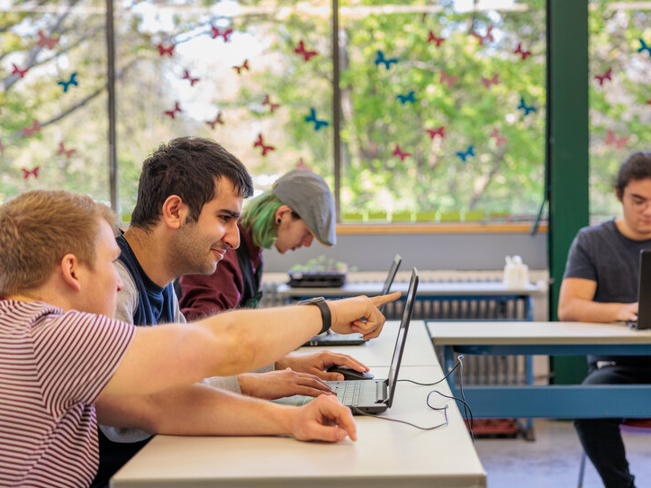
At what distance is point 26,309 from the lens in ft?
3.70

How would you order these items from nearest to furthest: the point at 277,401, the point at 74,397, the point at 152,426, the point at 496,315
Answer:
the point at 74,397, the point at 152,426, the point at 277,401, the point at 496,315

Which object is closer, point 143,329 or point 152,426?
point 143,329

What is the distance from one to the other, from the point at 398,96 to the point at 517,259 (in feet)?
4.51

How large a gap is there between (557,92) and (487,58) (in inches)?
30.1

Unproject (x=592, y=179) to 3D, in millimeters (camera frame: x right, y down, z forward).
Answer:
(1676, -404, 4953)

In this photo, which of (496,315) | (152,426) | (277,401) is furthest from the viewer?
(496,315)

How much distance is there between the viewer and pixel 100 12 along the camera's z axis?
5.25 m

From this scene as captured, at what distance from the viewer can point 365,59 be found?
5105 millimetres

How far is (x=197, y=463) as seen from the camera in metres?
1.18

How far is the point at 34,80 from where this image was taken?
5.30m

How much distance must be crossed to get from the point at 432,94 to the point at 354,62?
0.54 m

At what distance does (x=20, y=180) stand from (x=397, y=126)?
2.49 meters

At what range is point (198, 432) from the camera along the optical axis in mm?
1341

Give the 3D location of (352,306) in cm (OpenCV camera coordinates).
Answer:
(5, 12, 154)

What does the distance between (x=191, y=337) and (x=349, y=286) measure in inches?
125

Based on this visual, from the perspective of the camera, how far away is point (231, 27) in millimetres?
5166

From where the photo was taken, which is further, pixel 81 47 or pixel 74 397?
pixel 81 47

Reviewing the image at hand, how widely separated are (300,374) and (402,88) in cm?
368

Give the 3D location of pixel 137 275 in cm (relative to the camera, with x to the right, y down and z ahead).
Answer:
(-39, 6, 166)

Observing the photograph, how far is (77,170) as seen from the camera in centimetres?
530

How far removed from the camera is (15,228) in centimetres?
118

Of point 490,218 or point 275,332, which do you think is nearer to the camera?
point 275,332
